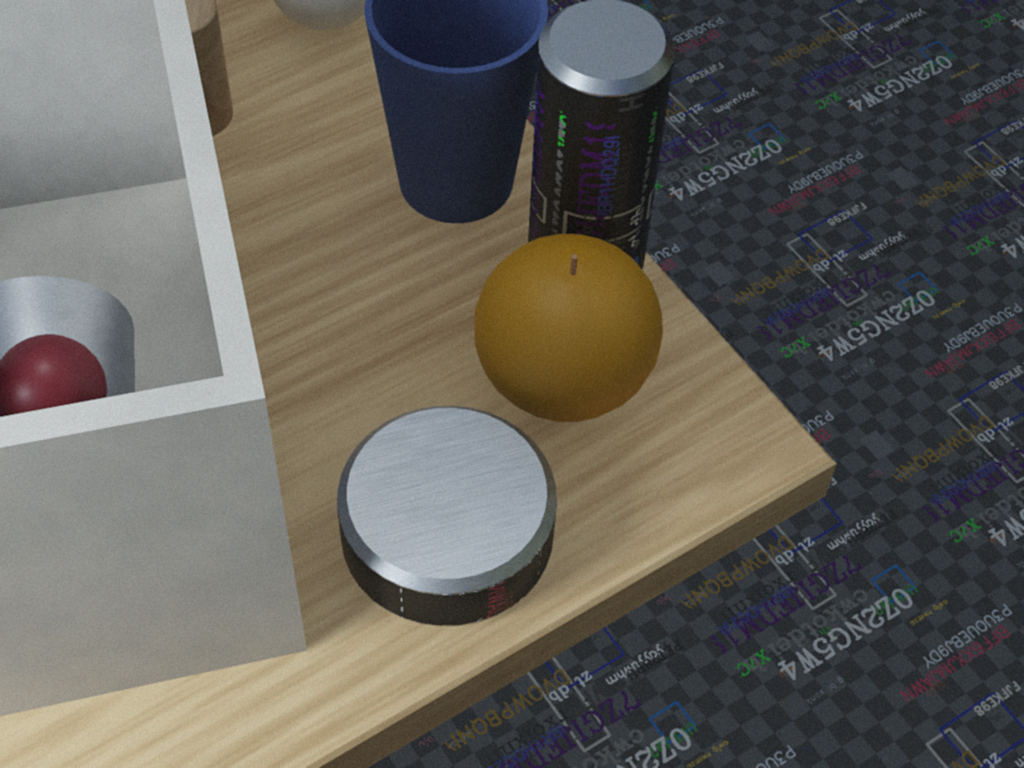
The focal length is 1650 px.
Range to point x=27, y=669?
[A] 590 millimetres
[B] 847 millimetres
A
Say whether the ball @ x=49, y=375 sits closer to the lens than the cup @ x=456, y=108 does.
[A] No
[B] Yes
B
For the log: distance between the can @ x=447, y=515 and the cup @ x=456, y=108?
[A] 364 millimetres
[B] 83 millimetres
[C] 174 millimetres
C
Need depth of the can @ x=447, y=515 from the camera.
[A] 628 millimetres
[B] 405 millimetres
A
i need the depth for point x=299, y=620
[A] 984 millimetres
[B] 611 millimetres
B
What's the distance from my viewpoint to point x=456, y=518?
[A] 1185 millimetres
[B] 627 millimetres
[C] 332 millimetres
B
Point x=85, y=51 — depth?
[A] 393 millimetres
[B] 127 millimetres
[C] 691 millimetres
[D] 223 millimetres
C
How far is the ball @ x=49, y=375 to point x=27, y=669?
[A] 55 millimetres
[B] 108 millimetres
B
